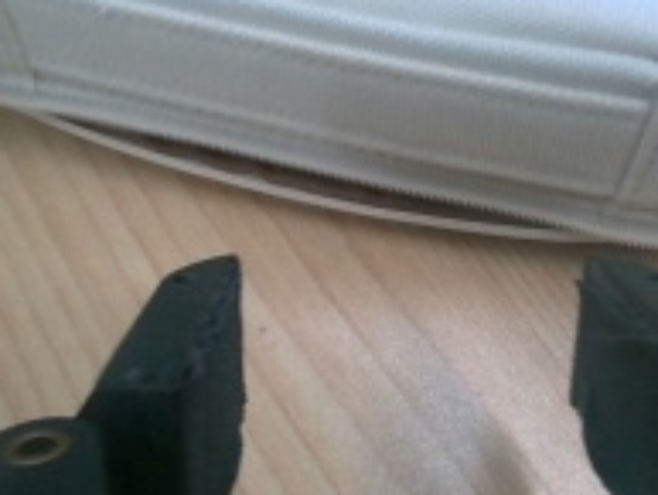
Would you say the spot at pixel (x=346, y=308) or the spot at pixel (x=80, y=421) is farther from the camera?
The spot at pixel (x=346, y=308) is further.
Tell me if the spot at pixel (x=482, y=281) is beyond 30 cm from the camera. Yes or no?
No.
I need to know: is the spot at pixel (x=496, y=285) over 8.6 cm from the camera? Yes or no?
Yes.
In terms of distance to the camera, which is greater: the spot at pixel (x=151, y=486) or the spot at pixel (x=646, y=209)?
That would be the spot at pixel (x=646, y=209).
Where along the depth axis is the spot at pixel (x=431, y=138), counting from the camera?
Its depth is about 13.1 cm.
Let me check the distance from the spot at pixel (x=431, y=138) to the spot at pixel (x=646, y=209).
Around 4.1 cm, point to point.
